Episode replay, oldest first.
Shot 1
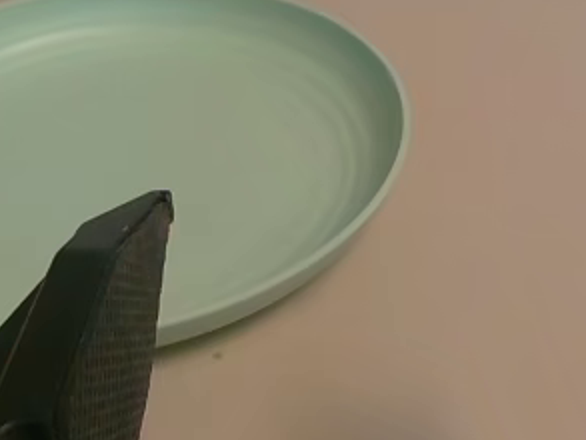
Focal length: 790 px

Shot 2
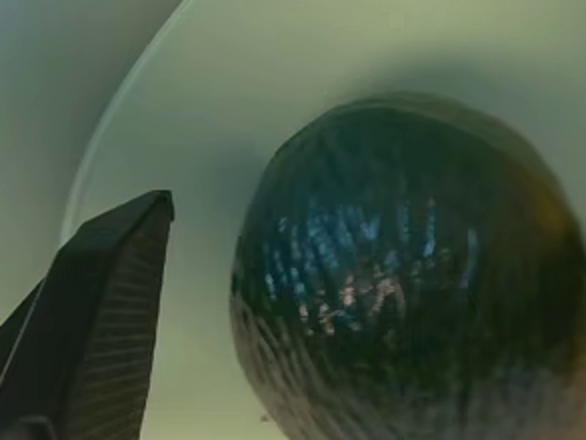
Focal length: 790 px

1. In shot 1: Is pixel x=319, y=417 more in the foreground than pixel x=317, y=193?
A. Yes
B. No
A.
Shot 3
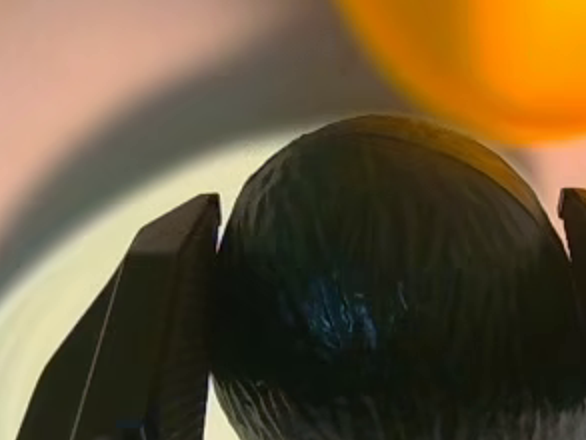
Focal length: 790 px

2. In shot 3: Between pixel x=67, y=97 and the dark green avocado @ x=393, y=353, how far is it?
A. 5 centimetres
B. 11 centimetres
B.
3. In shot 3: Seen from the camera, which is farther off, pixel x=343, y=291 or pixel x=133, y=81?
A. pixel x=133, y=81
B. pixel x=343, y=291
A.
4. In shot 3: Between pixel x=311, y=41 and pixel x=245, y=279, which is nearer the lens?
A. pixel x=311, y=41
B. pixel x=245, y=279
B.
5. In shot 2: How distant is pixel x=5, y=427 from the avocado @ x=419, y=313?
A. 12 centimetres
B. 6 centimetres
B.
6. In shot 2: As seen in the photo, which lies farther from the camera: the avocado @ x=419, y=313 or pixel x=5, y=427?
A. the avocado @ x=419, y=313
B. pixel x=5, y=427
A.
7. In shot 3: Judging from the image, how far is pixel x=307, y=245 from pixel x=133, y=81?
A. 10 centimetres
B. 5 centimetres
A.
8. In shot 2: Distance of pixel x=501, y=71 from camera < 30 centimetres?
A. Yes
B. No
A.
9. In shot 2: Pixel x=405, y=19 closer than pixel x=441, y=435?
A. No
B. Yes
A.
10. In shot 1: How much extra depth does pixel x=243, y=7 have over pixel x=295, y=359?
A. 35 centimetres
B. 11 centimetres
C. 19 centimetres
B.
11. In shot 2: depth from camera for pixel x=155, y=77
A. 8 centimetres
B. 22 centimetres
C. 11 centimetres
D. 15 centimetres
D.
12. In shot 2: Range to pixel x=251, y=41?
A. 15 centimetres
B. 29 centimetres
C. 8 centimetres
A.
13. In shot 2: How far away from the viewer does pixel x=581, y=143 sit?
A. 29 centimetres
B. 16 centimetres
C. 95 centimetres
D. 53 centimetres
B.
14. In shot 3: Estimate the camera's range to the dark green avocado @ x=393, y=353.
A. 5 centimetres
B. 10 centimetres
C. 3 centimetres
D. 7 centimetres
B.
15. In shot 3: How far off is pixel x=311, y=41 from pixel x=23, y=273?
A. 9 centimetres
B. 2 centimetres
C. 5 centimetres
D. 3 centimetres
A.
